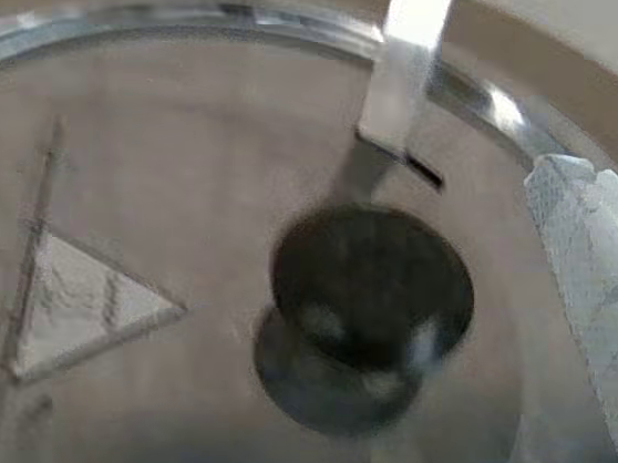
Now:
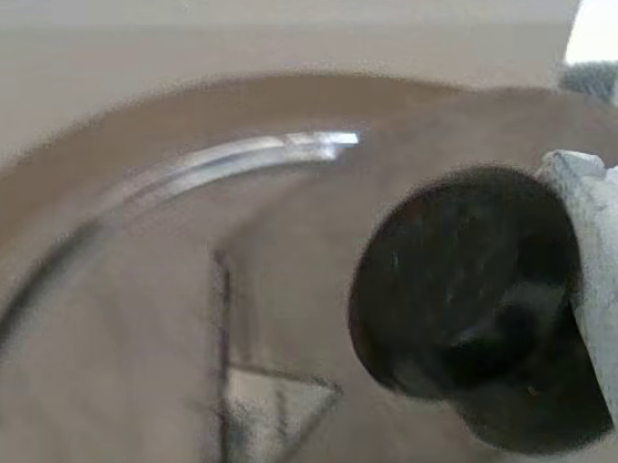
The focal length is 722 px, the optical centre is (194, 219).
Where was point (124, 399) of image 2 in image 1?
out of view
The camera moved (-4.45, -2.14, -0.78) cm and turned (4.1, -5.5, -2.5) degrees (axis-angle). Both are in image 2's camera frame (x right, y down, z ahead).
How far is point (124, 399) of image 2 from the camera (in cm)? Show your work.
Same point in image 1: out of view, so can't triangulate
Depth by eye ≈ 18.7 cm
